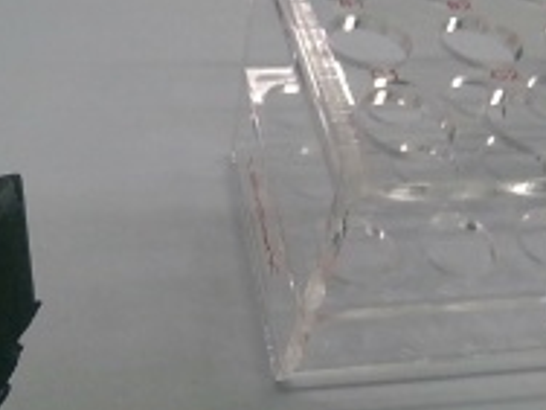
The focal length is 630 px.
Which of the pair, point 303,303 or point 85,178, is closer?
point 303,303

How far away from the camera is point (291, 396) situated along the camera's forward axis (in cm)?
14.9

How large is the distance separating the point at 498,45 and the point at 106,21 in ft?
0.510

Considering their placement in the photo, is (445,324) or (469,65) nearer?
(469,65)

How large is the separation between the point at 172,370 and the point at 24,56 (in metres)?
0.131

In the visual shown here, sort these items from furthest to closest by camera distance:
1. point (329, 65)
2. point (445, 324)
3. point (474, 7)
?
point (445, 324)
point (474, 7)
point (329, 65)

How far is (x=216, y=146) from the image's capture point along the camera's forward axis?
0.653 feet

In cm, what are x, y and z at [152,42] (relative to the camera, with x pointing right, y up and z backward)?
(-4.5, 6.1, -23.1)

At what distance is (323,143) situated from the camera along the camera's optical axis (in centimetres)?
10.6

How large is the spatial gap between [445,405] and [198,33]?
0.516 ft

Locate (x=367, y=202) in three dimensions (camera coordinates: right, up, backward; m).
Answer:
(0.015, 0.000, -0.101)

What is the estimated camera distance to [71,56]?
0.718ft

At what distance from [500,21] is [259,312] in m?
0.088

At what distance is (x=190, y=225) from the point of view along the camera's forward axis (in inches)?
6.98

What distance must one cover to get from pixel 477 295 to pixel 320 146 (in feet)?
0.224

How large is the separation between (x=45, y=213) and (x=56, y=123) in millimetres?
38

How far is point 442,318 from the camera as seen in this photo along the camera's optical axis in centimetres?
15.9

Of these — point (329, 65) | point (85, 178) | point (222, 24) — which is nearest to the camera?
point (329, 65)

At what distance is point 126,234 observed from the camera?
172mm

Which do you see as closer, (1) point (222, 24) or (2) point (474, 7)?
(2) point (474, 7)

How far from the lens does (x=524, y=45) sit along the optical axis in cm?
13.3

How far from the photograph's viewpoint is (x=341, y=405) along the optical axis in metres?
0.150

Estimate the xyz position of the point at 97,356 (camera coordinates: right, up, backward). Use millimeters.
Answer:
(-42, -36, -148)
